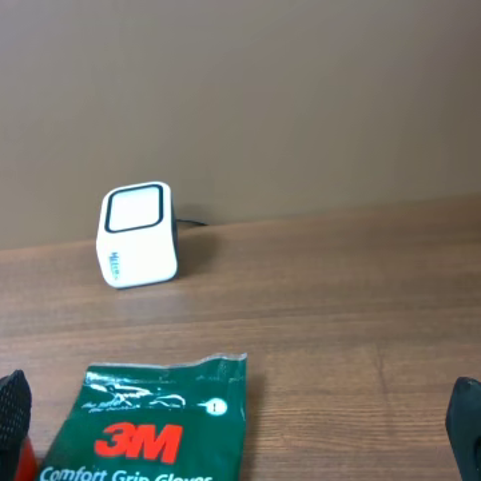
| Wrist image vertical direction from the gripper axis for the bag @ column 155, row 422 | down |
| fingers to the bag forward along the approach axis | 15 centimeters |
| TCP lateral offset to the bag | left: 6 centimeters |
